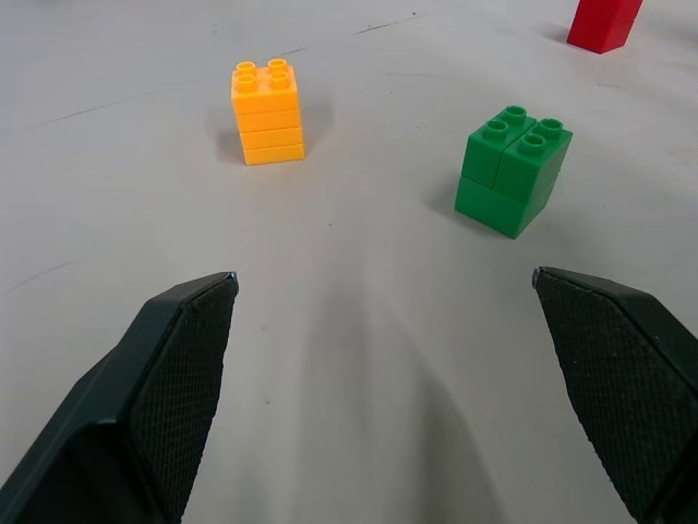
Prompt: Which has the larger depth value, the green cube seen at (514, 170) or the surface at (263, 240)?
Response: The more distant is the surface at (263, 240).

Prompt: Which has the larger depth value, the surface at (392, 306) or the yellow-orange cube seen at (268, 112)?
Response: The more distant is the yellow-orange cube seen at (268, 112).

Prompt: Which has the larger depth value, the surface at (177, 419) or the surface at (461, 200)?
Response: The more distant is the surface at (461, 200).

